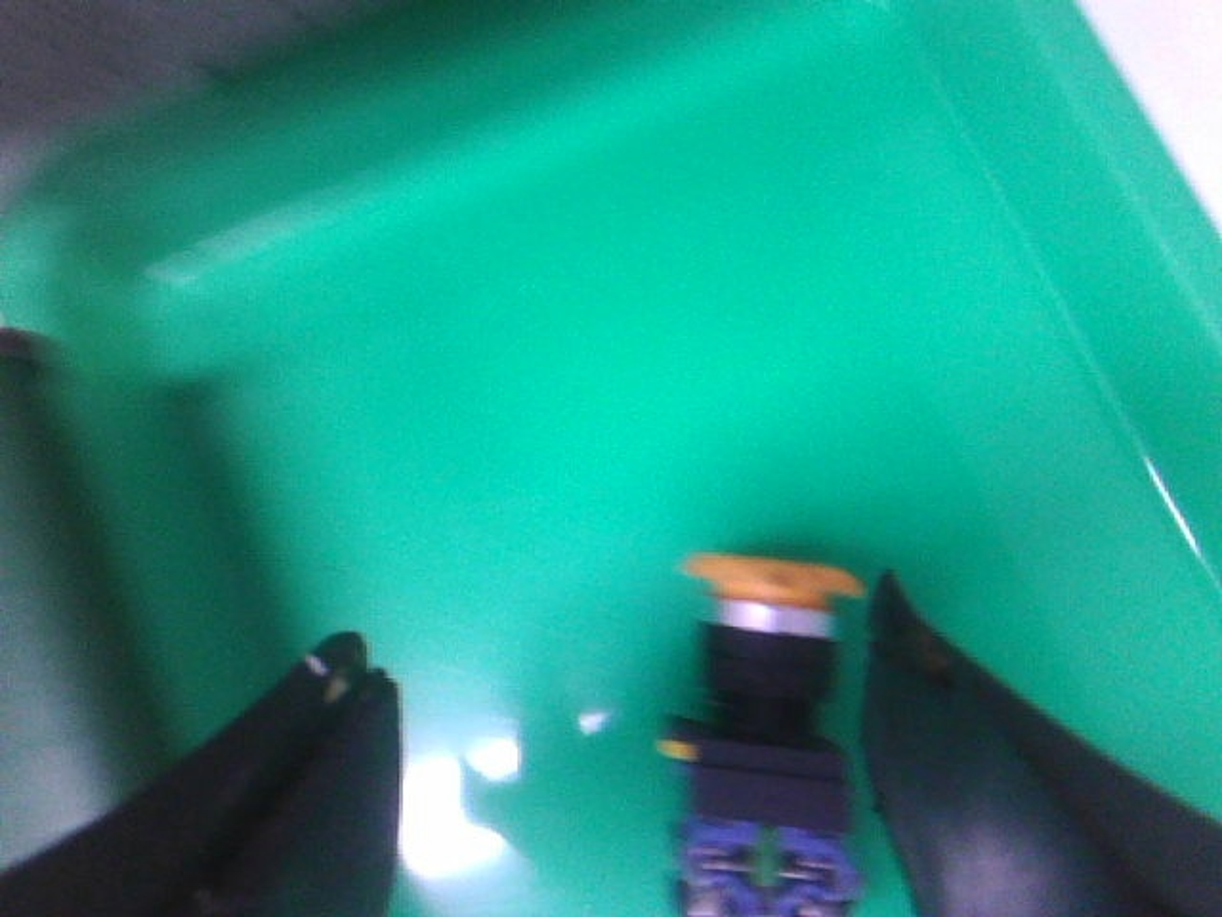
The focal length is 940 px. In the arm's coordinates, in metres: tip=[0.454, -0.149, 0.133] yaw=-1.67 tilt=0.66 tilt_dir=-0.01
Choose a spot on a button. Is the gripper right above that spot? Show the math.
Button: pixel (766, 717)
Going straight down, the gripper lands at: (660, 711)
Offset right in the image ≈ 0.023 m
Offset up in the image ≈ -0.002 m
Image right, in the arm's axes = (cos(yaw), sin(yaw)) = (cos(-1.67), sin(-1.67)) = (-0.099, -0.995)
Image up, in the arm's axes = (-sin(yaw), cos(yaw)) = (0.995, -0.099)
Move = offset right × image right + offset up × image up = 0.023 × (-0.099, -0.995) + (-0.002) × (0.995, -0.099) = (-0.004, -0.023) m
Goal = tip + move = (0.454, -0.149) + (-0.004, -0.023) = (0.450, -0.172) m
Length of the move = √((-0.004)² + (-0.023)²) = 0.023 m
Lined up (within 0.02 m)? 0.023 ≥ 0.02, so no
